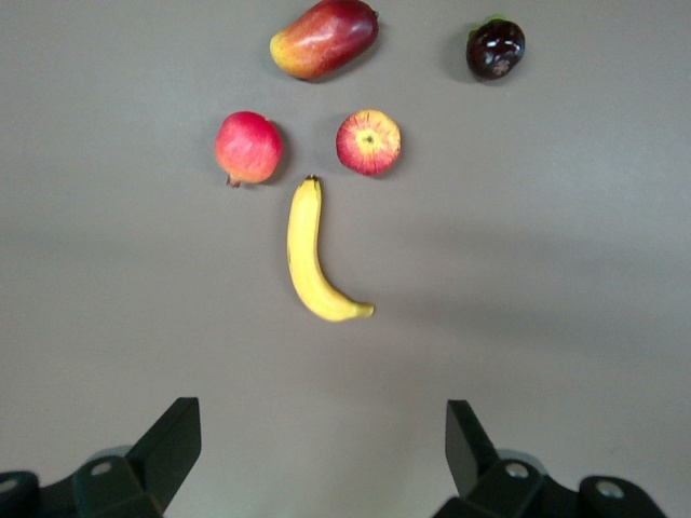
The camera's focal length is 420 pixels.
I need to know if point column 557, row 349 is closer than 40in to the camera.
Yes.

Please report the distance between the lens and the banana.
~20.3in.

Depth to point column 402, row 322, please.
~22.0in.

